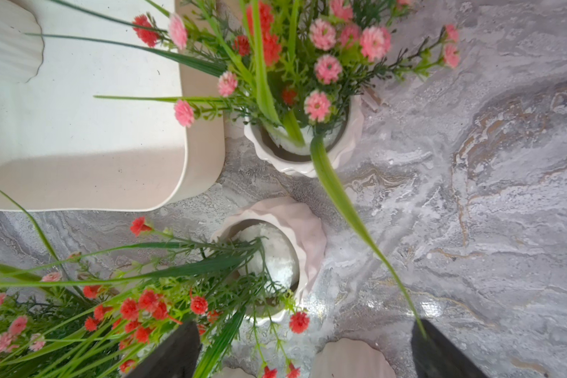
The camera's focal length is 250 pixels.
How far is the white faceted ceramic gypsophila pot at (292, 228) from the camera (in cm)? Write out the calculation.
Physical size ≈ 7.8 cm
Opposite edges: (242, 209), (320, 267)
Size in the image = √((320 - 242)² + (267 - 209)²) = 97 px
Depth = focal length × physical size / size in the image = 250 × 7.8 / 97 = 20.1 cm
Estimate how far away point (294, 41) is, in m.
0.10
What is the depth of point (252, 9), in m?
0.08
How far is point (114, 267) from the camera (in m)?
0.32
